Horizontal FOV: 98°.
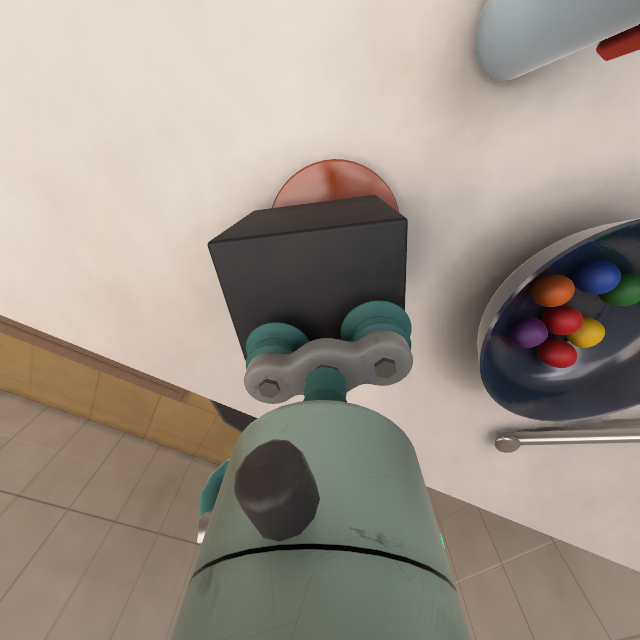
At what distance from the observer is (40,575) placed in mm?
1056

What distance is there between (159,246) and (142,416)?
5.375 feet

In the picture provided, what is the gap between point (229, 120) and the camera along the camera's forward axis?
0.178m

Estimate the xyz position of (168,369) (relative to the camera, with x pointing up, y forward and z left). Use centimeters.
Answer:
(-5.1, 28.6, 15.7)

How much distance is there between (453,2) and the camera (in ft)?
0.489

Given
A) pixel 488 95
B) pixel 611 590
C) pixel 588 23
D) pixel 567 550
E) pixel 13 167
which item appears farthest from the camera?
pixel 567 550

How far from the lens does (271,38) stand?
15.8 centimetres

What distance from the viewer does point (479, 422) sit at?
313mm

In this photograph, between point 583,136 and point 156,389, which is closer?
point 583,136

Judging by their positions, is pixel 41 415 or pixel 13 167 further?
pixel 41 415

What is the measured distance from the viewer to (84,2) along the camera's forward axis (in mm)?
153

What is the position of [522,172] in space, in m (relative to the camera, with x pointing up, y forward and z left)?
(0.101, 0.188, -0.138)

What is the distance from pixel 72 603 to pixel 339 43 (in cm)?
179.1

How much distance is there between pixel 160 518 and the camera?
1.366 m

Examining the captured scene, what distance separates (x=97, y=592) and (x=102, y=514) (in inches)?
11.08

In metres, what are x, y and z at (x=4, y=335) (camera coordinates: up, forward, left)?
(-0.070, 1.252, 1.431)

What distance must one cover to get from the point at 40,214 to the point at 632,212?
1.441 ft

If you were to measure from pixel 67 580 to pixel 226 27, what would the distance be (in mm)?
1770

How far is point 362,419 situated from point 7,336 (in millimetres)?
1862

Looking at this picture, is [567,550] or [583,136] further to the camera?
[567,550]

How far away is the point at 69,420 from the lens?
1476 mm

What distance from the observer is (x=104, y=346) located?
10.76 inches

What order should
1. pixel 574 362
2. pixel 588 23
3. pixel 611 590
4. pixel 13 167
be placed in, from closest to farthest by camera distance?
1. pixel 588 23
2. pixel 13 167
3. pixel 574 362
4. pixel 611 590
